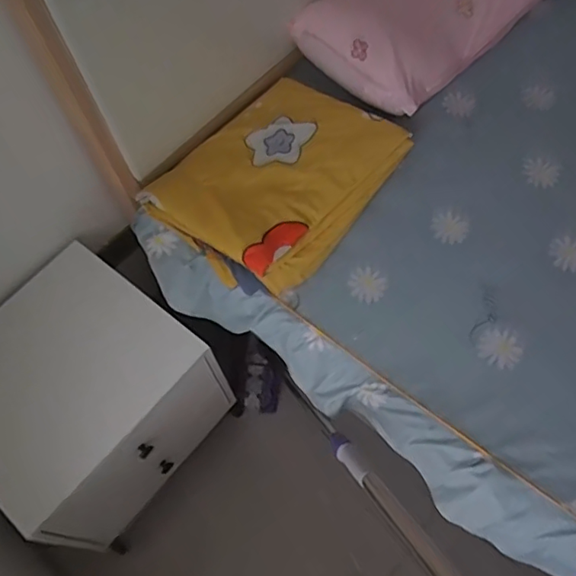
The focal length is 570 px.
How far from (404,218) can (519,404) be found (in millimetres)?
398

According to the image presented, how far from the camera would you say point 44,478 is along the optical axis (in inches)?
40.10

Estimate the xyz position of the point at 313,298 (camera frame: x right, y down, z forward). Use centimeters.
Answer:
(4.6, 1.9, 102.9)

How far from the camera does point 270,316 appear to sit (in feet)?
3.376

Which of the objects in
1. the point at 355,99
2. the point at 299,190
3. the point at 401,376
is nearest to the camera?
the point at 401,376

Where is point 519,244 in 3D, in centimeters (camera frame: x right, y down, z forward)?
(42.6, -7.9, 105.0)

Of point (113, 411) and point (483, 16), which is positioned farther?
point (483, 16)

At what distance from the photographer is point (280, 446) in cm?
181.2

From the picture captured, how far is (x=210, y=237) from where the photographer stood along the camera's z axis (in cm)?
102.0

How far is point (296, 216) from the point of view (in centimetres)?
103.9

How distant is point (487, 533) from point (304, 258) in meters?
0.533

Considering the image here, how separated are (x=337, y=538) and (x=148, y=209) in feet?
4.056

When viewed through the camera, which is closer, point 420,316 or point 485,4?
point 420,316

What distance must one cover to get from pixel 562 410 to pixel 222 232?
2.068 feet

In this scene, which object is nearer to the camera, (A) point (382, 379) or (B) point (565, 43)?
(A) point (382, 379)

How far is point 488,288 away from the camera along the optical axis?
39.89 inches

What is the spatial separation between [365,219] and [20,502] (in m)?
0.796

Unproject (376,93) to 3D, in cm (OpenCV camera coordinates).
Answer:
(18.0, -39.4, 115.5)

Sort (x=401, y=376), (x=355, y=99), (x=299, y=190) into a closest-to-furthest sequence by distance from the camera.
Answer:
(x=401, y=376)
(x=299, y=190)
(x=355, y=99)

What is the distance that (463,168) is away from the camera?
1.122m

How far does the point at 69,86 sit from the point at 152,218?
0.963 ft

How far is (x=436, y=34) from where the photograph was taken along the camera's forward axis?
1.159m

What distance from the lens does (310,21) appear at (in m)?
1.137
